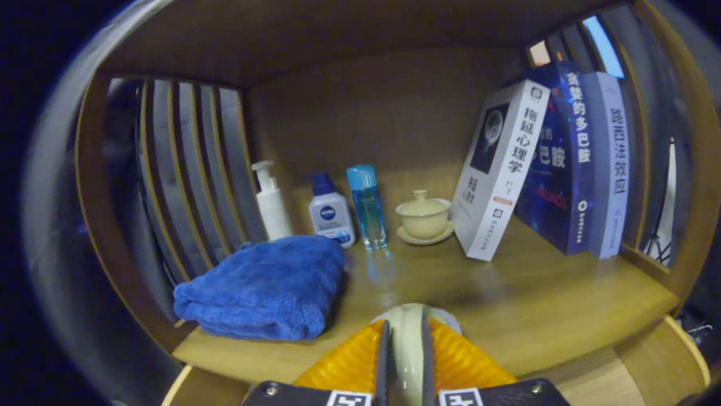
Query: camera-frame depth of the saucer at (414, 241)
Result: 0.355 metres
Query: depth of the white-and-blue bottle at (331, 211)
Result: 0.401 metres
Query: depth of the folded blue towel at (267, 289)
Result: 0.207 metres
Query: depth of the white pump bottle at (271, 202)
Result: 0.409 metres
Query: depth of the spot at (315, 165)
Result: 0.467 metres
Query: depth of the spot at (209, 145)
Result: 0.345 metres
